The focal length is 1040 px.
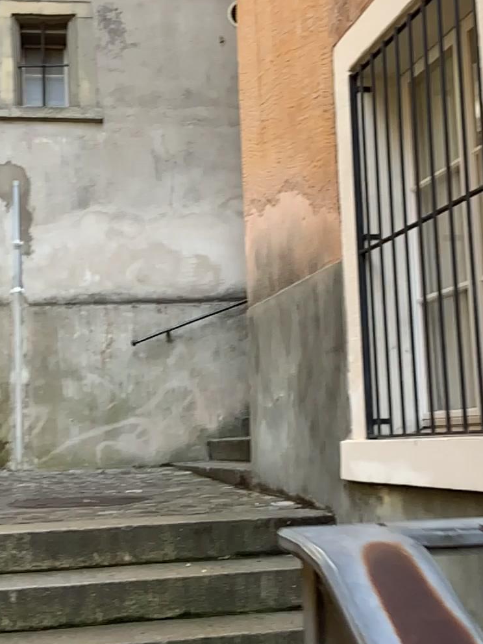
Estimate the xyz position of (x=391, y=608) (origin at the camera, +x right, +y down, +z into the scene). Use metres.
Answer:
(0.07, 0.13, 0.46)

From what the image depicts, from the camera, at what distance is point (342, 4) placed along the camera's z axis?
13.1 ft

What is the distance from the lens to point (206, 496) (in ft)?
14.4

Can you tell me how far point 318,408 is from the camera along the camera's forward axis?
170 inches

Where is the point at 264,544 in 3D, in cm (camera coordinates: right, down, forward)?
(9, 88, 413)

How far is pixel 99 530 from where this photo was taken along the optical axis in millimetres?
4005

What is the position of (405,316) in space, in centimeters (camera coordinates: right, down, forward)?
(62, -2, 391)

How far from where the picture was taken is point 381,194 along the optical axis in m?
4.09

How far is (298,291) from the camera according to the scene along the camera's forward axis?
465 centimetres

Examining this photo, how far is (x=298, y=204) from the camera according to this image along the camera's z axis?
4716 mm

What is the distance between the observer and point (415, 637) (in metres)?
0.44

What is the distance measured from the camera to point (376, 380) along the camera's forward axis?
153 inches
